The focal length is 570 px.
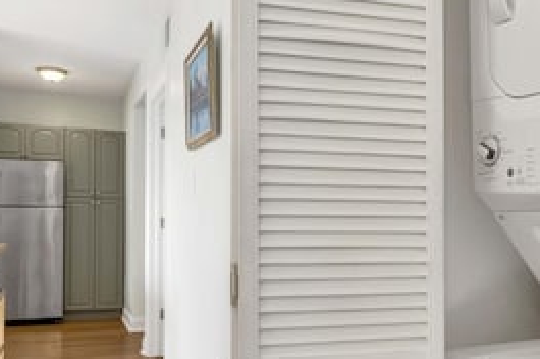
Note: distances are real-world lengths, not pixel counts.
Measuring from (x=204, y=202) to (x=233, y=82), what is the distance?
169 centimetres

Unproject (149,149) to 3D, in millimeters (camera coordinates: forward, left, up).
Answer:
(4501, 900, 211)

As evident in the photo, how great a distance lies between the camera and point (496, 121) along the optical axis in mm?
1032

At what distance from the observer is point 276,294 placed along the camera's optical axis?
97 centimetres

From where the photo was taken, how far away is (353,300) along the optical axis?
997mm

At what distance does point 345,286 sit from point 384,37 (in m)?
0.45

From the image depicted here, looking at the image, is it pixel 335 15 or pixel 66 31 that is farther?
pixel 66 31

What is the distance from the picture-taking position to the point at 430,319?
1013 millimetres

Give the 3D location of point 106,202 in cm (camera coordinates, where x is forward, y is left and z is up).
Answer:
(651, 178, -28)

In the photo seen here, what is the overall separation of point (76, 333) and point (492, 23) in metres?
5.18

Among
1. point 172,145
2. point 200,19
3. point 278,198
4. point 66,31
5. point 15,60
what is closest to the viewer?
point 278,198

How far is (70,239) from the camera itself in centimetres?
633

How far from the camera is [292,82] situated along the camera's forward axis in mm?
1000

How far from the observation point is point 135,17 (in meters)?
4.05

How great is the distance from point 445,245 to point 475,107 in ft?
0.90

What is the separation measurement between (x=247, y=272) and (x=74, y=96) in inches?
238

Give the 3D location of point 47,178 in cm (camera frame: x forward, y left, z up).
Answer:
(608, 225, -1)

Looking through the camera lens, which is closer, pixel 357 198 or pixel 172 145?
pixel 357 198

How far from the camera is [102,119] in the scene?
6.65 metres

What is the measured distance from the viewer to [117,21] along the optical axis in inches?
163

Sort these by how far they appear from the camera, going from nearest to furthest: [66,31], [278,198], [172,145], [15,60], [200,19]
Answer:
[278,198]
[200,19]
[172,145]
[66,31]
[15,60]

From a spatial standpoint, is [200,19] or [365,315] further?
[200,19]

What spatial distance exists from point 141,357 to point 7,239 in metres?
2.40
